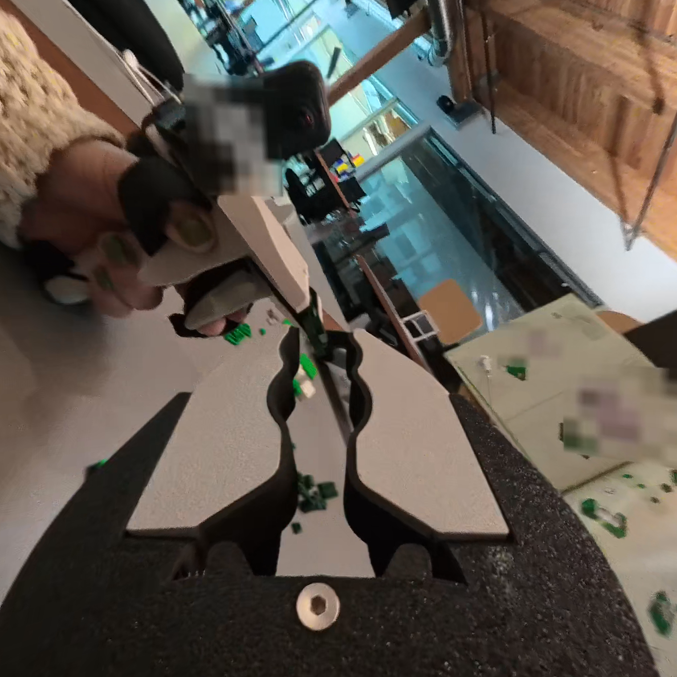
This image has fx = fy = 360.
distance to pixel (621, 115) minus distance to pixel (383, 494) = 370.6 cm
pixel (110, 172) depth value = 16.2 cm
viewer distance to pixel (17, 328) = 15.9 cm
